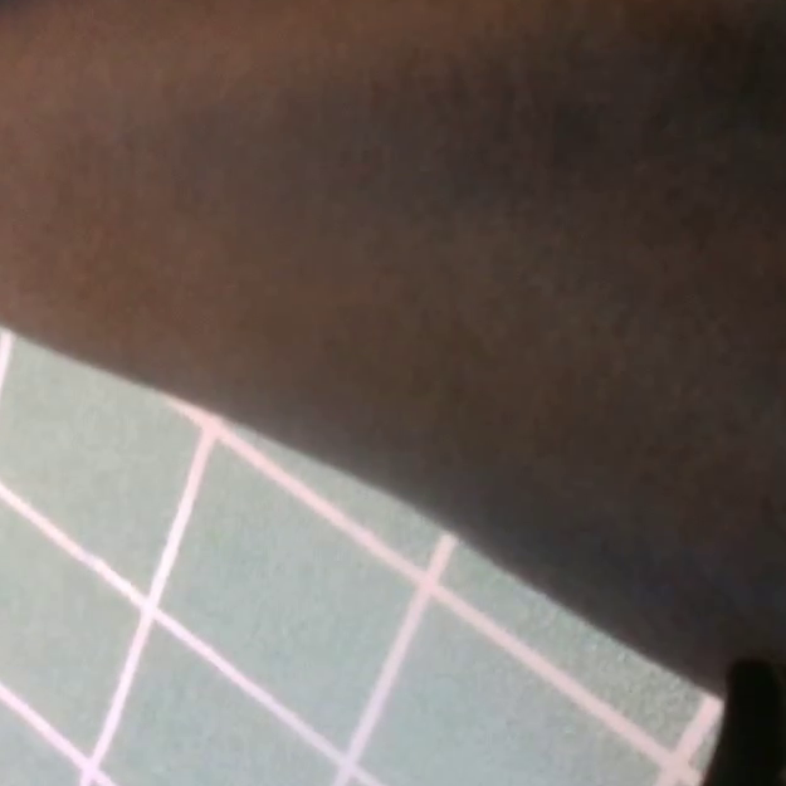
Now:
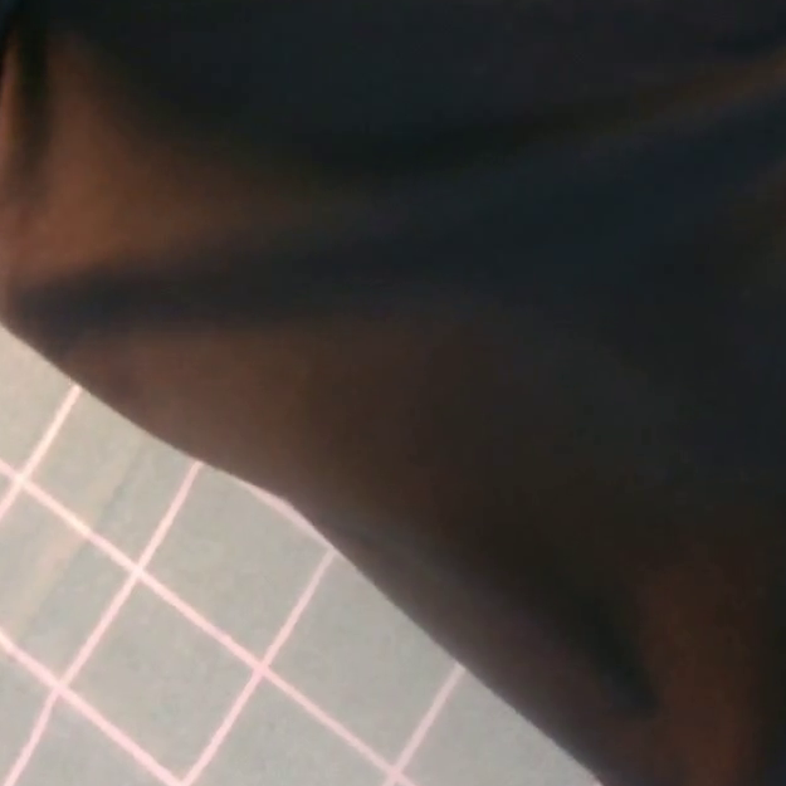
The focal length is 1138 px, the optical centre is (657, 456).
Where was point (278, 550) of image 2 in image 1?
[137, 433]
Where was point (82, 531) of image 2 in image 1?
out of view
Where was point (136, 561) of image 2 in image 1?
out of view
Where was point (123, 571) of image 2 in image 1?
out of view
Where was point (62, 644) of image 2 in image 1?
out of view
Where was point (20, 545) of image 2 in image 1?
out of view
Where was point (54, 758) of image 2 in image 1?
out of view
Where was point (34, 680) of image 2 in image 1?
out of view
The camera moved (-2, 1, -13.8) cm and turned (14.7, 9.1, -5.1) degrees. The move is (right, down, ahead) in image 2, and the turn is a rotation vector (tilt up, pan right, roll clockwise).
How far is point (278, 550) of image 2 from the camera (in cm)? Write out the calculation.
Same point in image 1: (137, 433)
Lens distortion: small
Without the rotation = (137, 433) rotated by (-14.7, -9.1, 5.1) degrees = (-127, 681)
Disparity in x = -127 − 278 = -405 px
Pixels from centre = -127 − 657 = -784 px
Depth = (focal length × move right − pixels from centre × move ahead) / disparity = (1138 × (-2) − (-784) × (-13.8)) / (-405) = (-2276 − 10819.2) / (-405) = -13095.2 / (-405) = 32.3 cm
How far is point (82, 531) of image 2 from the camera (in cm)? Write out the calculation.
Same point in image 1: out of view, so can't triangulate
Depth by eye ≈ 34.4 cm
